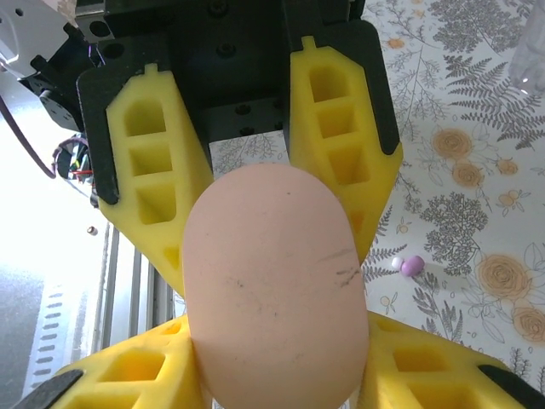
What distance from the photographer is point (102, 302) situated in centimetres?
35.2

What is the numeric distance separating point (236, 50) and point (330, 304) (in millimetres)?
87

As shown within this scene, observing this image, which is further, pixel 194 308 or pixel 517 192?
pixel 517 192

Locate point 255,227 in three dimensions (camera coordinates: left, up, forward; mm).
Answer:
(4, -5, 75)

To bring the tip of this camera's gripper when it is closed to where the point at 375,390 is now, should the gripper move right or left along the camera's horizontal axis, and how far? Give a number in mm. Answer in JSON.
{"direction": "right", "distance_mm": 18}

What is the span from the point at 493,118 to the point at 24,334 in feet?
1.852

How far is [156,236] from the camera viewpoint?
0.085 metres

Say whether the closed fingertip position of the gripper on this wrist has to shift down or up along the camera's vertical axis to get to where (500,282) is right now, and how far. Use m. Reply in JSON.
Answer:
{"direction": "down", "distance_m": 0.033}

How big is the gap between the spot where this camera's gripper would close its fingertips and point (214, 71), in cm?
8.9

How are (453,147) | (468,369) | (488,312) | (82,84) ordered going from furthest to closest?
(453,147) > (488,312) > (82,84) > (468,369)

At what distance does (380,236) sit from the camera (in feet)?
1.076

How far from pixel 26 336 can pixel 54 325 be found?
3.4cm

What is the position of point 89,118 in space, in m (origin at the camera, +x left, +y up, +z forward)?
(0.050, 0.023, 0.089)

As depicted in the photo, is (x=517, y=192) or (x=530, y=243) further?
(x=517, y=192)

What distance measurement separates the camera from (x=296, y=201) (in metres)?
0.076

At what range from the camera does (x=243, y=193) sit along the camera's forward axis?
7.7 cm

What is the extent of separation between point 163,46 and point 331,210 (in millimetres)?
66

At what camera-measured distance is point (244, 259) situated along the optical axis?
0.073 meters

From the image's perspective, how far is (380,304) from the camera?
29.9 centimetres

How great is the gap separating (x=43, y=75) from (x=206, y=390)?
341 mm

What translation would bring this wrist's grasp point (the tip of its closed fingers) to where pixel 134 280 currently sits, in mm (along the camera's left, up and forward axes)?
(153, -47, 262)

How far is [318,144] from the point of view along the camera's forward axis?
0.293 ft

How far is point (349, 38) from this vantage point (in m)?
0.091

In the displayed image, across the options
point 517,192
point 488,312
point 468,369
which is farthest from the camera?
point 517,192

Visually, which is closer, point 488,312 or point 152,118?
point 152,118

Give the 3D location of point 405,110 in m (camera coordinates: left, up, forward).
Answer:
(-0.155, 0.111, 0.392)
